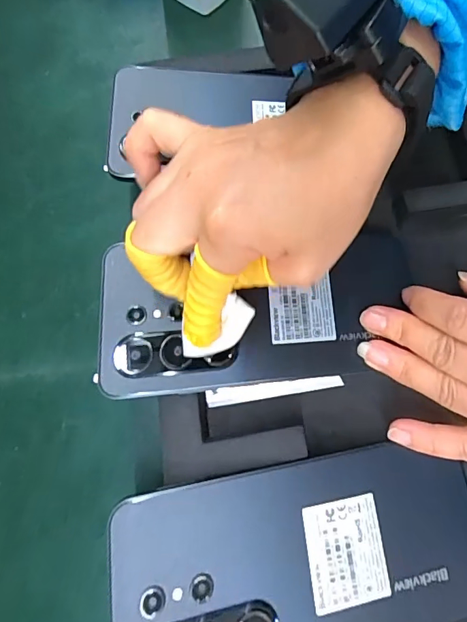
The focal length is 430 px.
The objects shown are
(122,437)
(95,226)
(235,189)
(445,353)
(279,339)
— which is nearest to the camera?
(235,189)

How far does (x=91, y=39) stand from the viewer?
0.312m

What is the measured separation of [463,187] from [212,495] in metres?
0.211

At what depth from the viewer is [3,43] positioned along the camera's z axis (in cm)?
32.5

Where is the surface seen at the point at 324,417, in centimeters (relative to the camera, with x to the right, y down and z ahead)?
(5.1, 5.4, 24.4)

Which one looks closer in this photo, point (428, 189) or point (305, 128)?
point (305, 128)

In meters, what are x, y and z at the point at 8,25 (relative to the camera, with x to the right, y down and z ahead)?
(-0.183, -0.234, 0.329)

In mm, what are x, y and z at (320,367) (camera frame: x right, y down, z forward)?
(47, 27, 231)

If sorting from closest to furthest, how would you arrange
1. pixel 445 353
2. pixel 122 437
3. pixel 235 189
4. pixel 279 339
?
1. pixel 235 189
2. pixel 445 353
3. pixel 279 339
4. pixel 122 437

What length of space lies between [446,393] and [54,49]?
363 mm

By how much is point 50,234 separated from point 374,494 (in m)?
0.241

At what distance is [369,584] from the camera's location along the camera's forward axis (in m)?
0.217

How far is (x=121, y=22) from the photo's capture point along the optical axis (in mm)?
310

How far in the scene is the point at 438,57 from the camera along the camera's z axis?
0.564 ft

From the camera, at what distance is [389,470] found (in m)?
0.222

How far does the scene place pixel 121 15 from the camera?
310 mm

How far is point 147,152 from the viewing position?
19.0cm

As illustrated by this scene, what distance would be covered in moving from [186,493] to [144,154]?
0.506 feet

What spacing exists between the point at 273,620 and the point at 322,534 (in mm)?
37

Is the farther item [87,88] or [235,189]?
[87,88]

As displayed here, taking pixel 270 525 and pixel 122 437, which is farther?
pixel 122 437

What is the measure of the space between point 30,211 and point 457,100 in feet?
0.881

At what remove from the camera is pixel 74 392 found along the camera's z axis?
0.269m
